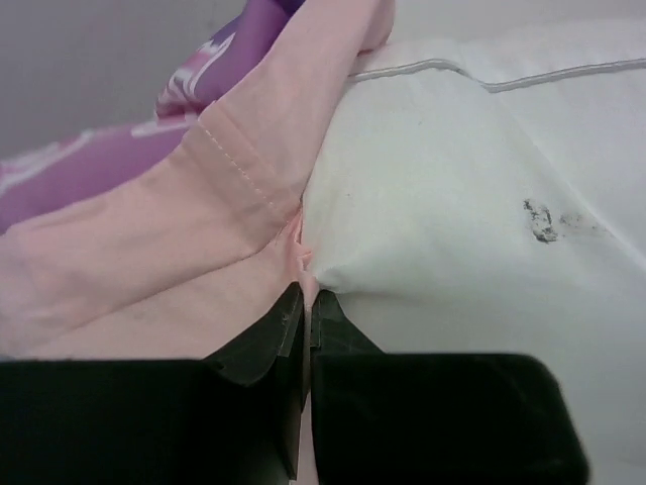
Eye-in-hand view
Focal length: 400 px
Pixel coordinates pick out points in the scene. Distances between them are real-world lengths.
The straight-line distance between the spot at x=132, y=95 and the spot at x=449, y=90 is 376 mm.
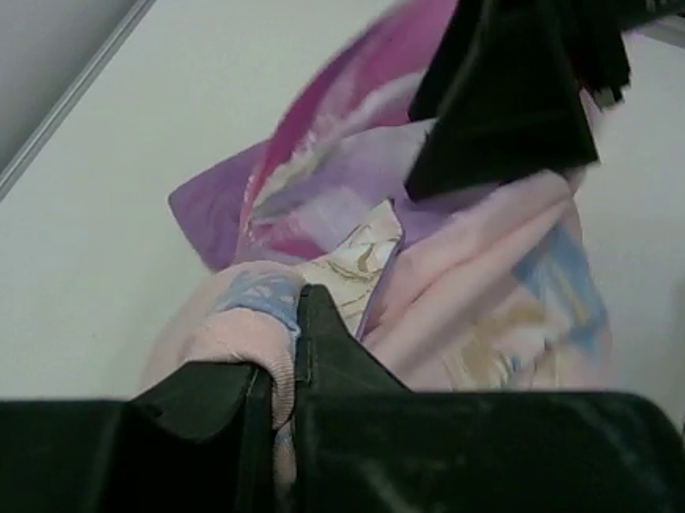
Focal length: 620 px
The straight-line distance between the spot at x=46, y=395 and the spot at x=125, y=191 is 220 mm.
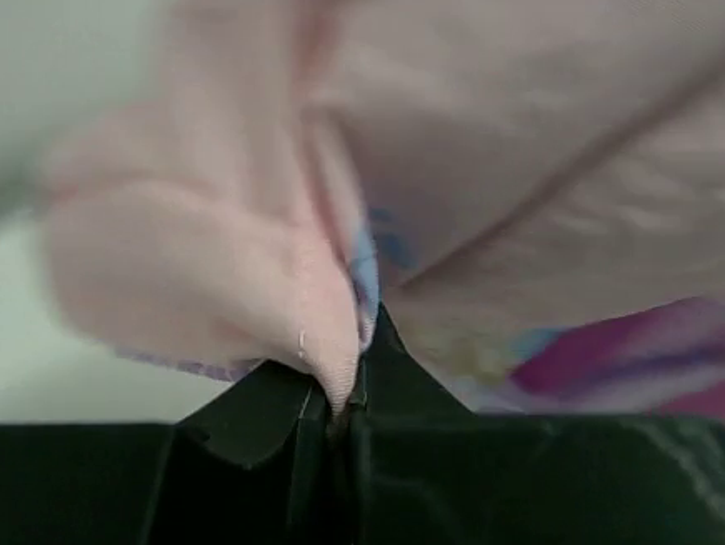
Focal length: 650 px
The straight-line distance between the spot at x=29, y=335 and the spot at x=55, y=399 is 65 mm.
